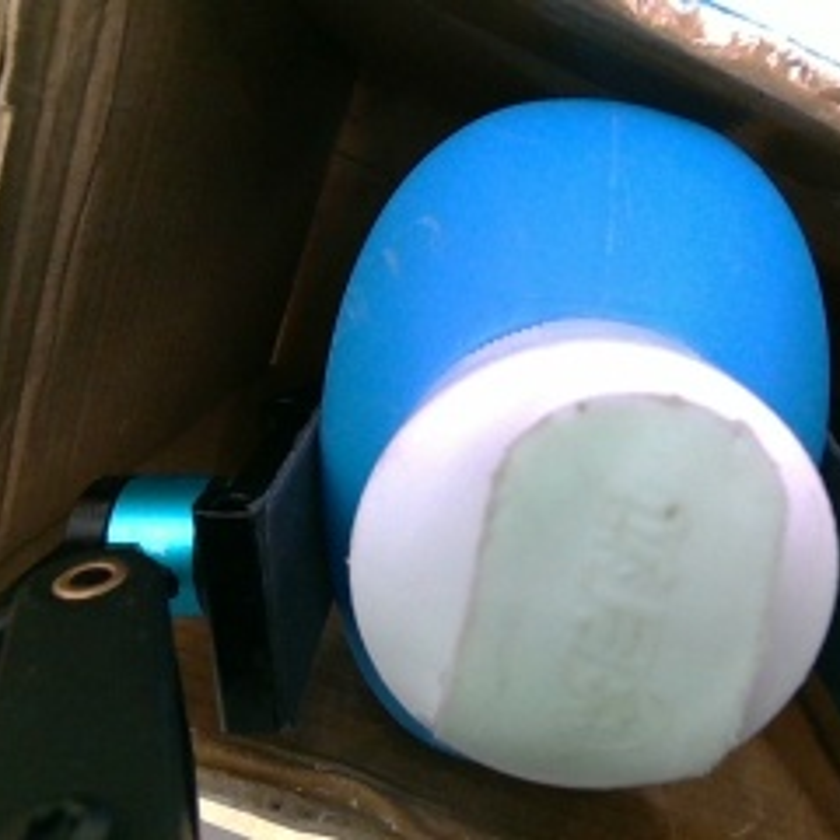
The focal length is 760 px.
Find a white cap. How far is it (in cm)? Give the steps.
Pixel: (596, 533)
Opposite edges: (429, 399), (758, 729)
Span in the image = √((758 − 429)² + (729 − 399)²) = 466 px
True span ≈ 3.9 cm
Depth = focal length × true span ÷ span in the image = 760 × 3.9 ÷ 466 = 6.4 cm
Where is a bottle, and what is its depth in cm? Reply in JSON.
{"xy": [575, 414], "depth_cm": 5.8}
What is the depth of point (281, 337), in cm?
23.9
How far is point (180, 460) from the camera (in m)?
0.162
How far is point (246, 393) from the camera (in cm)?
21.3
